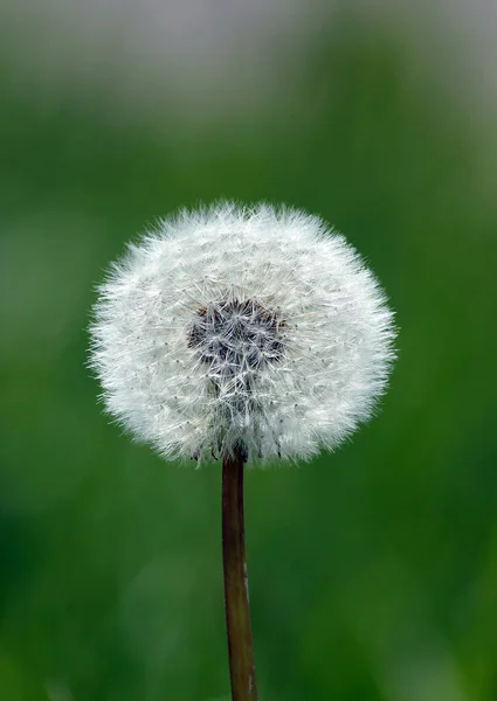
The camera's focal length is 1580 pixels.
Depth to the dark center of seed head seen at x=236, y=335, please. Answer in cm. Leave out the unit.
23.1
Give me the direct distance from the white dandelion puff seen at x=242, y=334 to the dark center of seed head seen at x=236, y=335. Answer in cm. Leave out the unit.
0.1
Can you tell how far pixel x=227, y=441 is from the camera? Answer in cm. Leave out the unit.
22.1
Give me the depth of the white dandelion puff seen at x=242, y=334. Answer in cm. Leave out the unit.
23.1
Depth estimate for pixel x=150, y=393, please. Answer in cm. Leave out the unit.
23.9
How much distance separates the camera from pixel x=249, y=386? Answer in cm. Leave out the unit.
23.2
